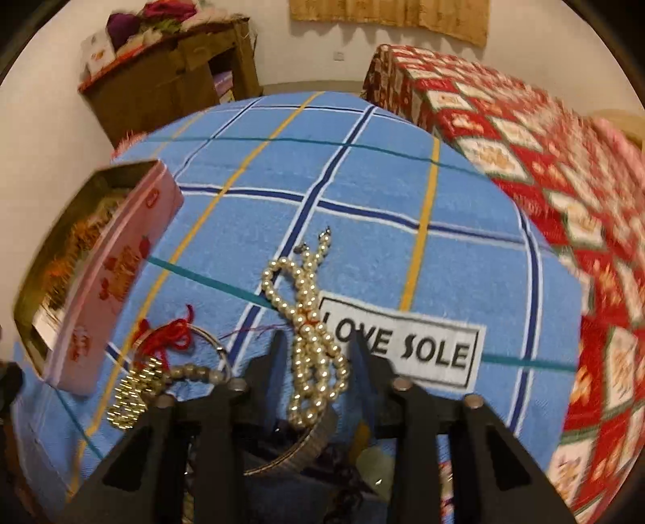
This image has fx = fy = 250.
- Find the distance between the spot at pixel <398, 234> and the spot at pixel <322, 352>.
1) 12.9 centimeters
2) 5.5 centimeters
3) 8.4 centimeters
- 3
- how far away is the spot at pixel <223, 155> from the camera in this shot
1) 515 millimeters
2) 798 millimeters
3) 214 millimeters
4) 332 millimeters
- 3
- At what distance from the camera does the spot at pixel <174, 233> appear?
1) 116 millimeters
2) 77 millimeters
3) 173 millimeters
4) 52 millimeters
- 3
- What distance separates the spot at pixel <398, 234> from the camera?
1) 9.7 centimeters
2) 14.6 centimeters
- 2
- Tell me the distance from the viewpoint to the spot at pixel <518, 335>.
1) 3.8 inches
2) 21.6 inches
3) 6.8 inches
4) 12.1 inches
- 1
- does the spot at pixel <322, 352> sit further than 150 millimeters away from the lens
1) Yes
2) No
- 2
